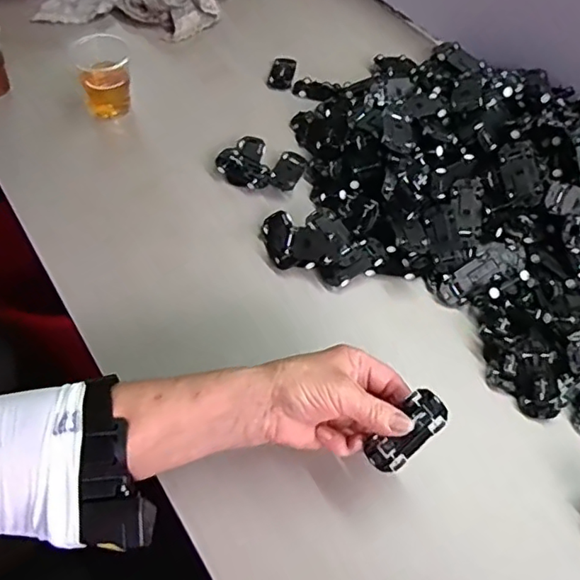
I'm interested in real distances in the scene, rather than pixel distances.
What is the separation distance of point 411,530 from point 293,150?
40.7 cm

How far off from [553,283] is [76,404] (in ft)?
1.349

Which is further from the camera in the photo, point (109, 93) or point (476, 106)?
point (109, 93)

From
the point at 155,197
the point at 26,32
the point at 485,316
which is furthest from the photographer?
the point at 26,32

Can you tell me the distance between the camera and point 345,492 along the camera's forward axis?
0.430 metres

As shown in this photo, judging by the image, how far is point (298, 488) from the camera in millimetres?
425

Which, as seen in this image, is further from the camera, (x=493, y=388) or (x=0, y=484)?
(x=493, y=388)

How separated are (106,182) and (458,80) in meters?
0.403

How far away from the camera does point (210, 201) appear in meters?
0.579

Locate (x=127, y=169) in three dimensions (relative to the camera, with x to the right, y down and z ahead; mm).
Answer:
(-182, -136, 616)

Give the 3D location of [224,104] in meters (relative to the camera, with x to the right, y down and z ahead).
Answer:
(-0.081, -0.227, 0.669)

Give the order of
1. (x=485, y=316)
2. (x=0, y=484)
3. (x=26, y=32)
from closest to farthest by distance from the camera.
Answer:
1. (x=0, y=484)
2. (x=485, y=316)
3. (x=26, y=32)

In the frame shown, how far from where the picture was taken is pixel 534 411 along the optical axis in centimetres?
46.6

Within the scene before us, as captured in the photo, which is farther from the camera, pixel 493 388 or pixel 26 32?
pixel 26 32

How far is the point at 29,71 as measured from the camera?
2.335ft

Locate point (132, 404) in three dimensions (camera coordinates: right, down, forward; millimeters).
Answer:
(-106, 76, 374)

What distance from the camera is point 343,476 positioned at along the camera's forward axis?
1.430 ft

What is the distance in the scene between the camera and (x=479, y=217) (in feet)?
1.739

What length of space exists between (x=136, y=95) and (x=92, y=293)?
11.11 inches

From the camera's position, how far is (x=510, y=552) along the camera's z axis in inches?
16.20

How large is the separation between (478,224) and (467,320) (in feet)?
0.305

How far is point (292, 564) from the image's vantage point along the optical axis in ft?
1.307

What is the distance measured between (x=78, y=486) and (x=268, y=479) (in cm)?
13.6
